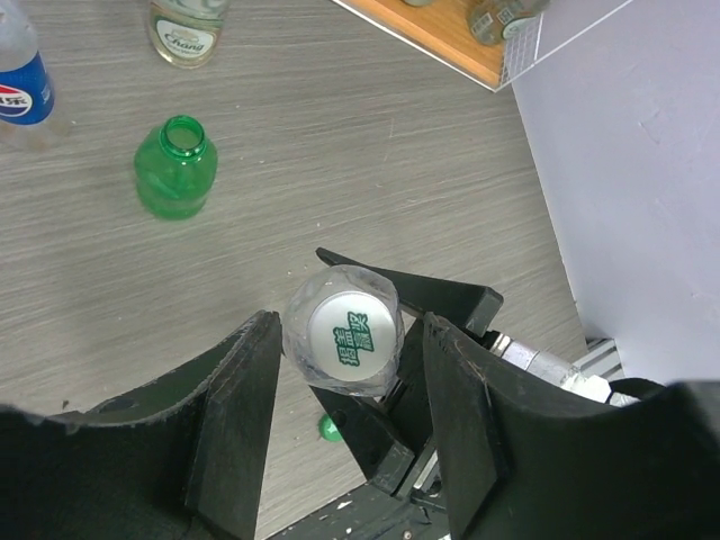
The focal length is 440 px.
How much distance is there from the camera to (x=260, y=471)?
0.123 m

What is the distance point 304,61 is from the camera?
51.3 cm

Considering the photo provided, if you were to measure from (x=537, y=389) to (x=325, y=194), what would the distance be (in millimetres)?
443

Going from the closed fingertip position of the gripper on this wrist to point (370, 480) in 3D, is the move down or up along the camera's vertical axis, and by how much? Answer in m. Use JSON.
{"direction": "down", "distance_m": 0.071}

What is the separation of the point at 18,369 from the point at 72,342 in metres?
0.043

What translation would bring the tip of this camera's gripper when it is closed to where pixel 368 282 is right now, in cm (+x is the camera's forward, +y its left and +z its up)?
(1.6, -0.6, 1.4)

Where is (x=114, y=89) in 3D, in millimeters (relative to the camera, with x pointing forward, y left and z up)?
(420, 237, 176)

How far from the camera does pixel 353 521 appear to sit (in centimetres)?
47.7

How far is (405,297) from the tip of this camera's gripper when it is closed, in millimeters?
85

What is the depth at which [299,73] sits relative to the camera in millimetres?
509

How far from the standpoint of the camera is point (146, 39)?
0.438 meters

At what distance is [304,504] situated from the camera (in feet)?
1.497

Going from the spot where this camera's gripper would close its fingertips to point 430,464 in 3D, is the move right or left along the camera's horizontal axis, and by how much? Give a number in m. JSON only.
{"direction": "right", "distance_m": 0.033}

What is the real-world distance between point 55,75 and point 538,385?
487 mm

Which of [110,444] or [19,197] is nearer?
[110,444]

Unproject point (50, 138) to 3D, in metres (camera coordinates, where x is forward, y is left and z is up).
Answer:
(0.374, 0.267, 0.114)

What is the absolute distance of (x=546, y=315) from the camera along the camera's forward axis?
64.2 centimetres

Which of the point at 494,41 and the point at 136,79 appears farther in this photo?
the point at 494,41

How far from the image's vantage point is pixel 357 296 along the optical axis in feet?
0.480

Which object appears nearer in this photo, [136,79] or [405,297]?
[405,297]

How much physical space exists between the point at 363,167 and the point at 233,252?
0.622 feet

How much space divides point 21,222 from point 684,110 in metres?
0.710

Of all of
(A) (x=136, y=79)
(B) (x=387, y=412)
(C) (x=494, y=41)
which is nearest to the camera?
(B) (x=387, y=412)

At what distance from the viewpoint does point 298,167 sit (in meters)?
0.496

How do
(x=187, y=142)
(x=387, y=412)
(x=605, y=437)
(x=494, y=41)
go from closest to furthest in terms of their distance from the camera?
(x=605, y=437) < (x=387, y=412) < (x=187, y=142) < (x=494, y=41)

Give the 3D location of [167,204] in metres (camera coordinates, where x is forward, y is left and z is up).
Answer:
(0.361, 0.159, 0.056)

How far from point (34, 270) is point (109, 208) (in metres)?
0.081
